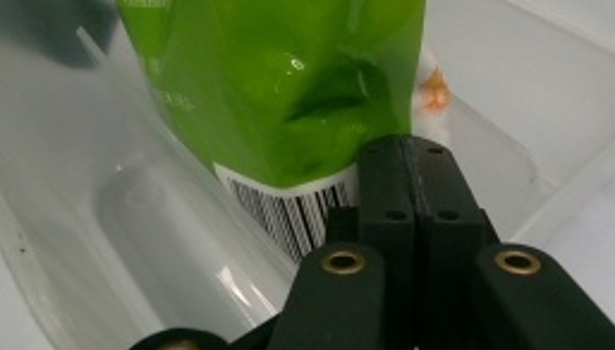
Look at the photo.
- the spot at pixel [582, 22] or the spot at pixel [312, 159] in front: The spot at pixel [312, 159]
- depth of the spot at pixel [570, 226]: 6.8 inches
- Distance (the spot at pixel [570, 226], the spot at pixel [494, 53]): 3.5 inches
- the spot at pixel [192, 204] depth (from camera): 7.5 inches
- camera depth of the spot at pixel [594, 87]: 8.1 inches
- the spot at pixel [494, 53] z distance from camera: 8.8 inches
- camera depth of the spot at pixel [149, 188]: 7.8 inches
